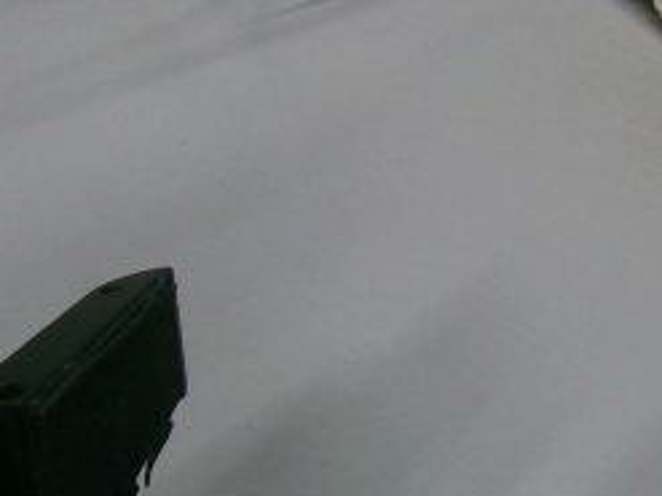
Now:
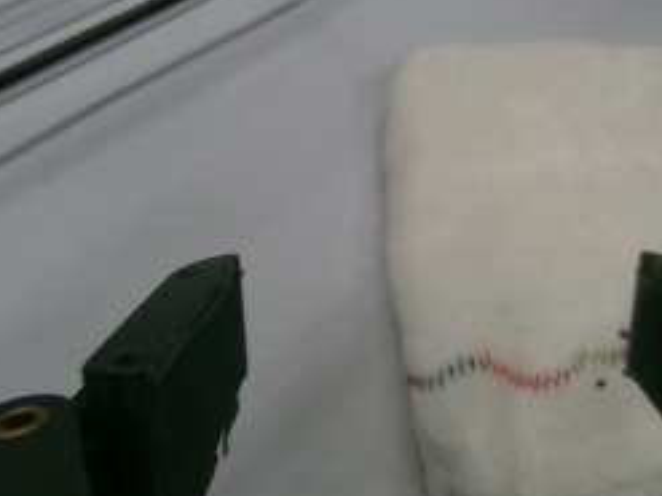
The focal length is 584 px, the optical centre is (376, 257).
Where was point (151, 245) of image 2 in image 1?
[503, 25]
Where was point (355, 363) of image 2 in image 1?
[646, 94]
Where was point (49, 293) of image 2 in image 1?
[449, 37]
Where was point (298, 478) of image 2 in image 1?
[628, 138]
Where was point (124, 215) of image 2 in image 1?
[481, 10]
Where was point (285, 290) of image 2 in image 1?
[592, 56]
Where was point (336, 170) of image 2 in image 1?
[606, 7]
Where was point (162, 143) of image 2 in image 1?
out of view
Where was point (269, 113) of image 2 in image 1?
out of view
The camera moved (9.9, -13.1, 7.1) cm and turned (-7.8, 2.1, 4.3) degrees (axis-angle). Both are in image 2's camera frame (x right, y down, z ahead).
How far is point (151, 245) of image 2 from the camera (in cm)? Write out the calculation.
In image 1: (503, 25)
Lens distortion: small
Without the rotation = (503, 25) rotated by (7.8, -2.1, -4.3) degrees = (467, -80)
Shift in y = -80 − 245 = -325 px
Pixels from centre = -80 − 257 = -337 px
Depth = (focal length × move down − pixels from centre × move ahead) ÷ shift = (584 × (-13.1) − (-337) × 7.1) ÷ (-325) = (-7650.4 − (-2392.7)) ÷ (-325) = -5257.7 ÷ (-325) = 16.2 cm
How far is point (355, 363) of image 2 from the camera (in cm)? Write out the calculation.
In image 1: (646, 94)
Lens distortion: small
Without the rotation = (646, 94) rotated by (7.8, -2.1, -4.3) degrees = (617, -12)
Shift in y = -12 − 363 = -375 px
Pixels from centre = -12 − 257 = -269 px
Depth = (focal length × move down − pixels from centre × move ahead) ÷ shift = (584 × (-13.1) − (-269) × 7.1) ÷ (-375) = (-7650.4 − (-1909.9)) ÷ (-375) = -5740.5 ÷ (-375) = 15.3 cm
